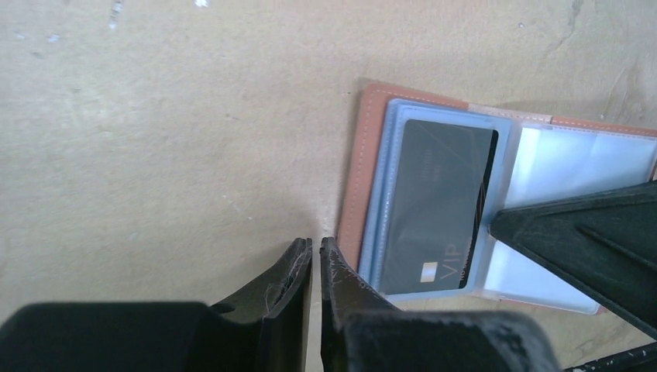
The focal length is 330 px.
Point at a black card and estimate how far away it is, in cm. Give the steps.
Pixel: (448, 150)
Edges: (424, 291), (452, 125)
Size in the image = sqrt((452 - 424)^2 + (291 - 125)^2) = 168 px
Real size: about 8.5 cm
Depth = focal length * real size / size in the image = 330 * 8.5 / 168 = 16.7 cm
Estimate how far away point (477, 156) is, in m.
0.162
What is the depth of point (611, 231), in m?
0.143
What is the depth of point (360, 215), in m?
0.159
